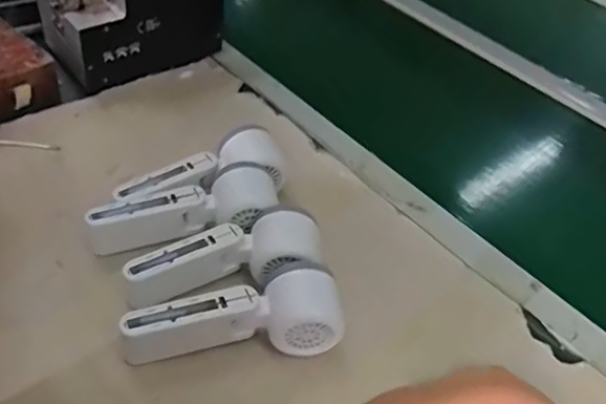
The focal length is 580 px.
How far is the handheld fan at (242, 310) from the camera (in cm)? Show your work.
Edge pixels: (119, 323), (343, 311)
Physical size ≈ 17.6 cm
Size in the image = √((343 − 119)² + (323 − 311)²) = 224 px
Depth = focal length × physical size ÷ size in the image = 580 × 17.6 ÷ 224 = 45.6 cm
